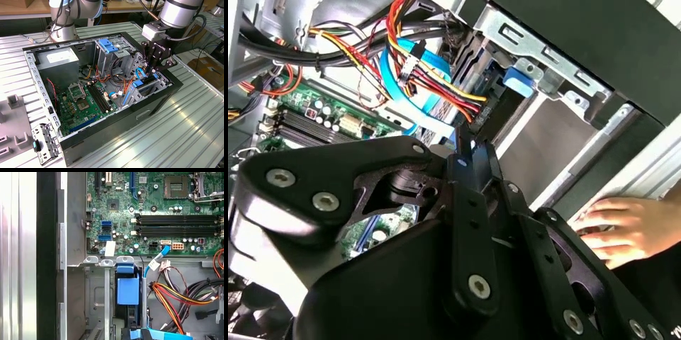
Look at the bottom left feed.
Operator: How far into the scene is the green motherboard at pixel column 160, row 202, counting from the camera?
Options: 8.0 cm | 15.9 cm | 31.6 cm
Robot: 31.6 cm
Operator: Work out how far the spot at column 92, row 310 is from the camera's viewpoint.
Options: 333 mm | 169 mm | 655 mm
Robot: 333 mm
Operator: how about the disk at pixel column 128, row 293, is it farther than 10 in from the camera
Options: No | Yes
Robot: No
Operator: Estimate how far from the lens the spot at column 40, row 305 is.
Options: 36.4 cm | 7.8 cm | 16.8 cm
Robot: 16.8 cm
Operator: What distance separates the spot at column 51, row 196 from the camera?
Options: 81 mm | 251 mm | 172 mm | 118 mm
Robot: 172 mm
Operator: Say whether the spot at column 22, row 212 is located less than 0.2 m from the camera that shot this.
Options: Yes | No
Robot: No
